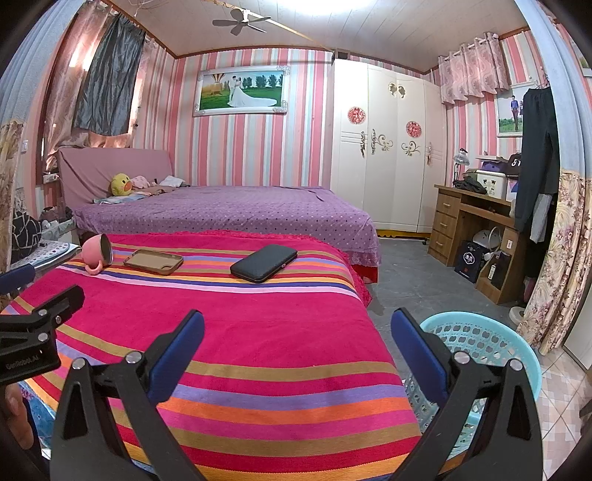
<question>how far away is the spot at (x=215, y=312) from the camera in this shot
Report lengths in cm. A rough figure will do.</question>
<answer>Close to 32 cm.</answer>
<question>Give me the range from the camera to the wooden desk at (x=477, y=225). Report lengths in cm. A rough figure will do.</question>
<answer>Around 167 cm.</answer>
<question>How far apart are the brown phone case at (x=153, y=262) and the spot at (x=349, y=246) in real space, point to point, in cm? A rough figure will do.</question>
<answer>That's roughly 96 cm.</answer>
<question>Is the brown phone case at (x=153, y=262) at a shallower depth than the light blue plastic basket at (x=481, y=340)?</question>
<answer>no</answer>
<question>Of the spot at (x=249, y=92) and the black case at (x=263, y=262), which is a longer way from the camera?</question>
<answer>The spot at (x=249, y=92), I'd say.</answer>
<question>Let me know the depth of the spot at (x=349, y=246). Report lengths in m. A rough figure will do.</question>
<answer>The camera is 1.19 m from the spot at (x=349, y=246).</answer>
